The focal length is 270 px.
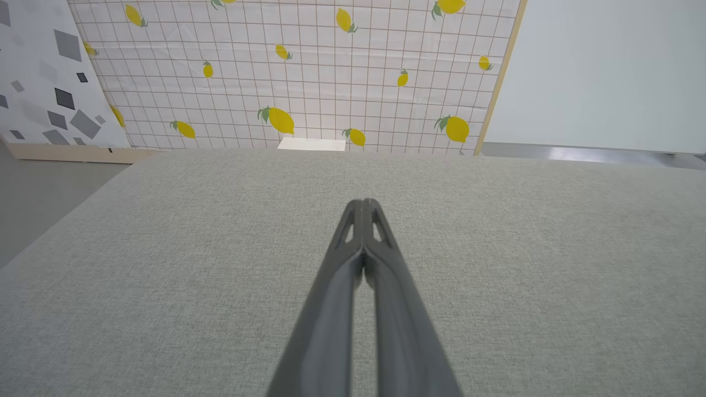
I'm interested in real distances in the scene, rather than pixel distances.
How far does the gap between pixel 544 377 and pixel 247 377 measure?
0.189 meters

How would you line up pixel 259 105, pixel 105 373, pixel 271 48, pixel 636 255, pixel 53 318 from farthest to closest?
pixel 259 105 → pixel 271 48 → pixel 636 255 → pixel 53 318 → pixel 105 373

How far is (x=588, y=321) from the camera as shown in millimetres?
192

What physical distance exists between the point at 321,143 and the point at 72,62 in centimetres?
81.1

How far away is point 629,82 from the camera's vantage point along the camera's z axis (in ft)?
3.105

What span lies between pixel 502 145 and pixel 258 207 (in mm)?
1117

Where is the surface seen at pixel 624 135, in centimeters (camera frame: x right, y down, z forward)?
(113.7, -21.7, 106.6)

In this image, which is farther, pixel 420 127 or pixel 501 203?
pixel 420 127

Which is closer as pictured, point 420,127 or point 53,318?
point 53,318

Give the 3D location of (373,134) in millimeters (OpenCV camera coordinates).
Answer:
(77, -182, 912)

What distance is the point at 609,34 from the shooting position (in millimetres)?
860

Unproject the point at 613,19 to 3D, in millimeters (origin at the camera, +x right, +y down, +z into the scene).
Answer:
(867, -556, 832)

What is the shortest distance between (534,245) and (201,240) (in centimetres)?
31.6

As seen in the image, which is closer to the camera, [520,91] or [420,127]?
[420,127]

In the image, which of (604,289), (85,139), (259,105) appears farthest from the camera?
(85,139)

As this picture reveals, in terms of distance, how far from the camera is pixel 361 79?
0.810 meters

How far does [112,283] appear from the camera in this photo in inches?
8.44

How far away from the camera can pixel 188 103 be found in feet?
2.853

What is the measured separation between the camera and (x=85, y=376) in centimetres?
15.9

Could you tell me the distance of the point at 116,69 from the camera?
80.5 cm

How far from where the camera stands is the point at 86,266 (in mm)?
230

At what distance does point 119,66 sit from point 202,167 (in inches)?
29.65

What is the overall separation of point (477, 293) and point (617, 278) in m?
0.134
